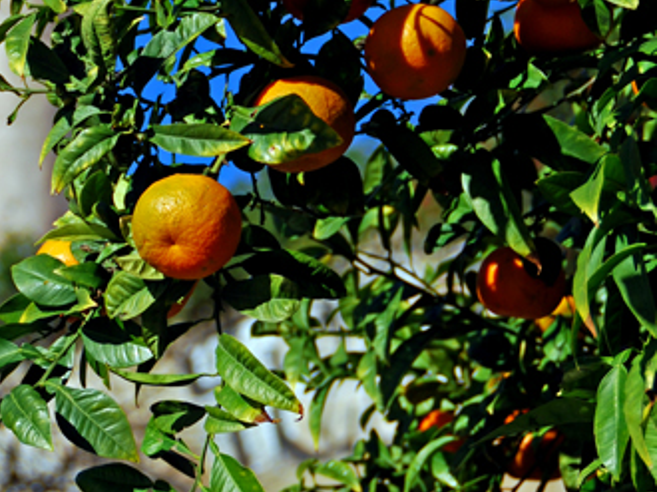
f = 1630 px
Please tell me the depth of the orange fruit seen at 188,226 as seen from the camera. Use m. Just the number. 1.19
Can you tell how far the spot at 142,319 is from the camera (m)? Just the number. 1.27
how far is the orange fruit seen at 188,226 from the spot at 520,82 in real life
Use m. Just the number. 0.35
Depth estimate for the spot at 104,307, please. Use m. Just the number. 1.26
Need depth of the spot at 520,82 from the camera. Use m. Just the number. 1.37
